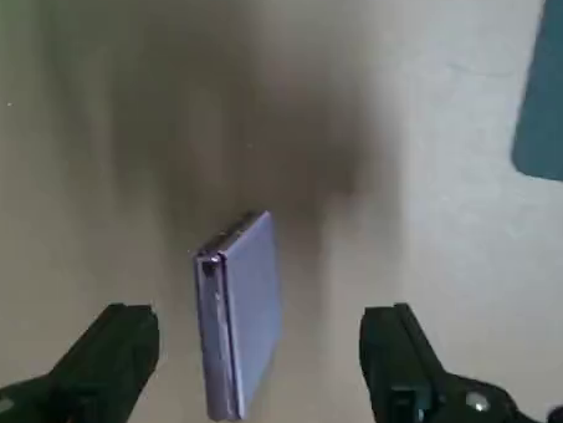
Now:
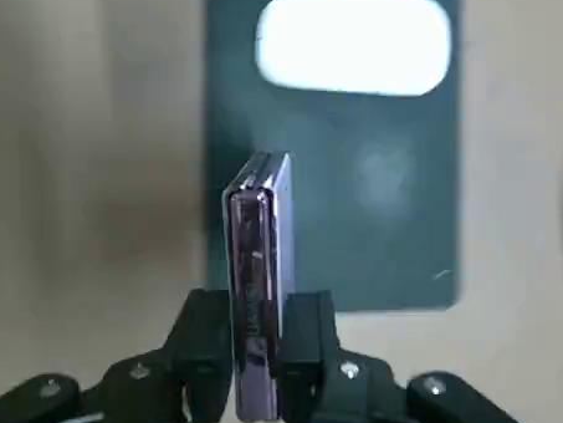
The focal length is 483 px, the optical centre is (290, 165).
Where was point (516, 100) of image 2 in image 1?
out of view
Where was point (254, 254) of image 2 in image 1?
moved
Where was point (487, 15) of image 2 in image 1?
out of view
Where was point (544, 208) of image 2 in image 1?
out of view
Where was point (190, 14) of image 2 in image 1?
out of view
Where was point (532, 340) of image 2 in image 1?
out of view
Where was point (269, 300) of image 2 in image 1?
moved
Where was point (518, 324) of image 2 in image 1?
out of view
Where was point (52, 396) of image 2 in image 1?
on the gripper
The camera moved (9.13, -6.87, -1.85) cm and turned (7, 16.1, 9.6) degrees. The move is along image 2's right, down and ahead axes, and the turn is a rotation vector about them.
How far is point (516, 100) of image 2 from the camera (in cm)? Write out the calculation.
Match in image 1: out of view, so can't triangulate
Estimated depth: about 31.8 cm
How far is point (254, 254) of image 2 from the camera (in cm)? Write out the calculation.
Match in image 1: it moved, so can't triangulate
Estimated depth: about 12.1 cm
